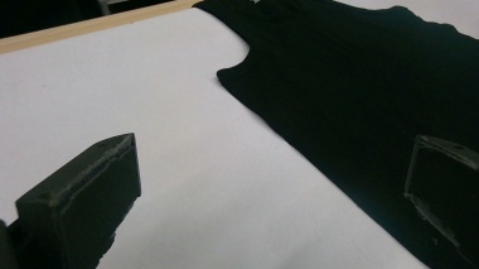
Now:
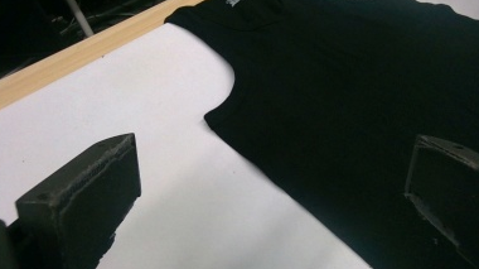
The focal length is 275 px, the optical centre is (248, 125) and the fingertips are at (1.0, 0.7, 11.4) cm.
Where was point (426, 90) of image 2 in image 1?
[427, 81]
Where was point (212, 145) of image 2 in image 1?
[220, 96]
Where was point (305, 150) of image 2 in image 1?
[308, 110]
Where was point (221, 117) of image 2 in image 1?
[232, 75]
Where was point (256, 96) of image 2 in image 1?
[267, 65]
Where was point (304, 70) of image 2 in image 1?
[314, 53]
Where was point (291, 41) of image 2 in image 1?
[305, 32]
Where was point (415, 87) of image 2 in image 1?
[416, 78]
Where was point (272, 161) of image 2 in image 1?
[276, 113]
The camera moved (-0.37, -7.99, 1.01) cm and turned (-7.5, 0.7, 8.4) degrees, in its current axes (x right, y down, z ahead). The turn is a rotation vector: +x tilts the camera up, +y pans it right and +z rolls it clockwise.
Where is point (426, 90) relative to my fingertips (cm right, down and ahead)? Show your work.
Same point in image 1: (427, 81)
Lens distortion: small
Without the rotation = (427, 81) rotated by (7.5, -0.7, -8.4) degrees = (417, 17)
Disparity in y = 17 − 90 = -73 px
Pixels from centre = 17 − 125 = -108 px
Depth = (focal length × move down − pixels from centre × move ahead) / disparity = (275 × (-7.99) − (-108) × 1.01) / (-73) = (-2197.25 − (-109.08)) / (-73) = -2088.17 / (-73) = 28.6 cm
Right of the camera ≈ 18.8 cm
Down from the camera ≈ -3.7 cm
From the fingertips = (right, down, depth) − fingertips = (18.8, -3.7, 28.6) − (1.0, 0.7, 11.4) = (17.8, -4.4, 17.2) cm
Between the fingers? no
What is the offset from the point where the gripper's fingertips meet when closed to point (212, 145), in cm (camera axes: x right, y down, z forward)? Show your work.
Same point in image 1: (220, 96)
Lens distortion: small
Without the rotation = (220, 96) rotated by (7.5, -0.7, -8.4) degrees = (209, 64)
Disparity in y = 64 − 145 = -81 px
Pixels from centre = 64 − 125 = -61 px
Depth = (focal length × move down − pixels from centre × move ahead) / disparity = (275 × (-7.99) − (-61) × 1.01) / (-81) = (-2197.25 − (-61.61)) / (-81) = -2135.64 / (-81) = 26.4 cm
Right of the camera = (x − centre x) × depth / focal length = (212 − 248) × 26.4 / 275 = -3.5 cm
Down from the camera = (y − centre y) × depth / focal length = (145 − 125) × 26.4 / 275 = 1.9 cm
From the fingertips = (right, down, depth) − fingertips = (-3.5, 1.9, 26.4) − (1.0, 0.7, 11.4) = (-4.5, 1.2, 15.0) cm
Between the fingers? no
